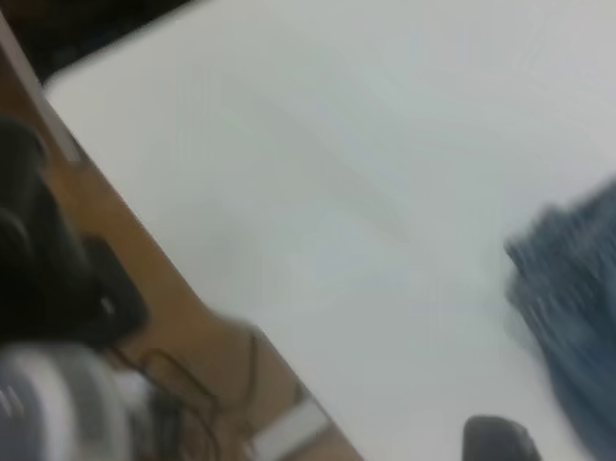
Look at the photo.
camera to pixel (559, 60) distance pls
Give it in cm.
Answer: I'd say 83.1 centimetres.
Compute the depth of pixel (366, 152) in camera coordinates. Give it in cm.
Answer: Somewhere near 80.7 centimetres.
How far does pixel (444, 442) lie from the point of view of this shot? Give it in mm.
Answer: The depth is 625 millimetres.
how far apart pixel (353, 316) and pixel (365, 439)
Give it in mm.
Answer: 105 millimetres
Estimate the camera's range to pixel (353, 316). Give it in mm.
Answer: It's about 703 millimetres away.
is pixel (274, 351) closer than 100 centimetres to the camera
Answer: yes
